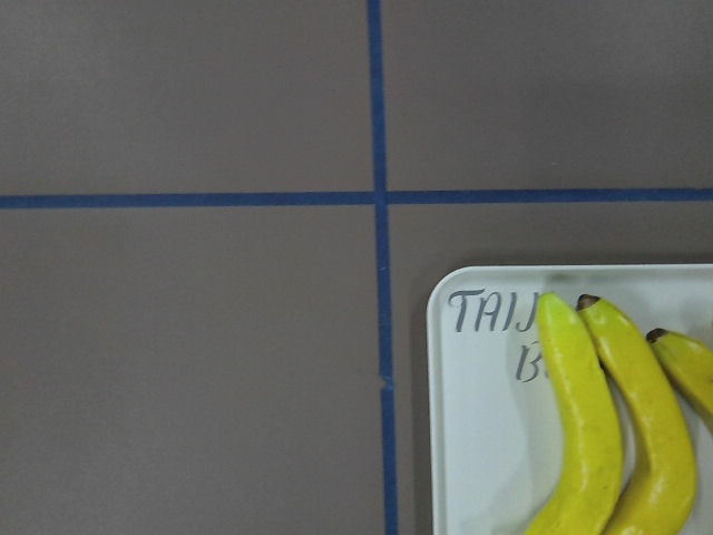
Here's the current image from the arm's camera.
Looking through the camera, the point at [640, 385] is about 34.8 centimetres away.
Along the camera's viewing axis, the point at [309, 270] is 37.7 centimetres out.
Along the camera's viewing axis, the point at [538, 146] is 37.9 centimetres out.
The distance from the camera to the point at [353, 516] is 37.9 centimetres.
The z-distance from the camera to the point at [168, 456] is 37.6 centimetres.
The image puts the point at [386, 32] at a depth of 37.6 centimetres.
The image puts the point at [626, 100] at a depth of 38.0 centimetres.
